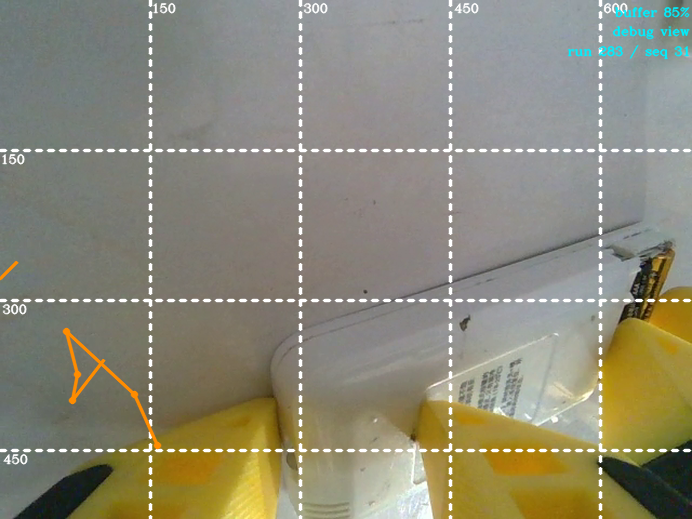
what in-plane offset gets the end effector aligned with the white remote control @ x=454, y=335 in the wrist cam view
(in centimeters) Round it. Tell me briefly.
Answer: You'd go 2 cm right and 2 cm up.
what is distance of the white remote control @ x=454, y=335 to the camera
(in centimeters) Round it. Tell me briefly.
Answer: The white remote control @ x=454, y=335 sits about 9 cm away.
